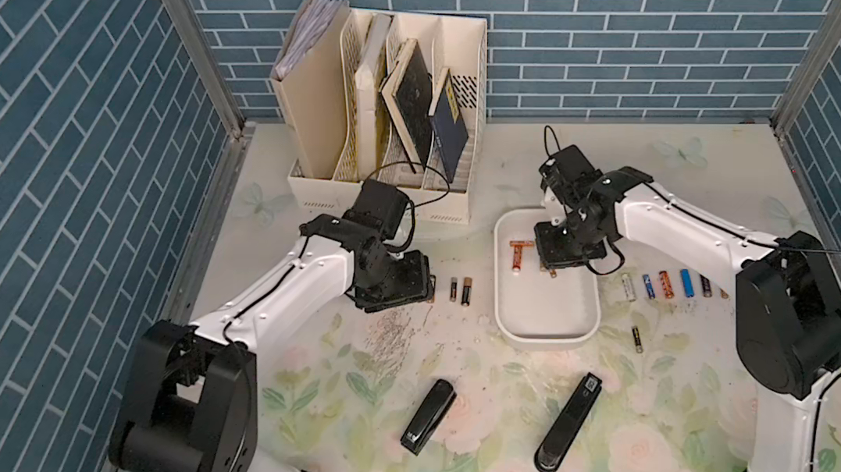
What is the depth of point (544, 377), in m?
0.886
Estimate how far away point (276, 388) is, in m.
0.874
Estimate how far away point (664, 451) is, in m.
0.821
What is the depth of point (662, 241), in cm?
62.3
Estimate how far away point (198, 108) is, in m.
1.143
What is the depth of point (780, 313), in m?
0.512
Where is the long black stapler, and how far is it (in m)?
(557, 438), 0.788 m
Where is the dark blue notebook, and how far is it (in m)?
(450, 138), 1.044 m
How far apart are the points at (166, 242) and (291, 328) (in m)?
0.614
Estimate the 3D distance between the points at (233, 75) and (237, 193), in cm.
25.1
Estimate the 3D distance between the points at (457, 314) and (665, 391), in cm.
34.6
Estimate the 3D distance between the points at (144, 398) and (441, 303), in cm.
55.5
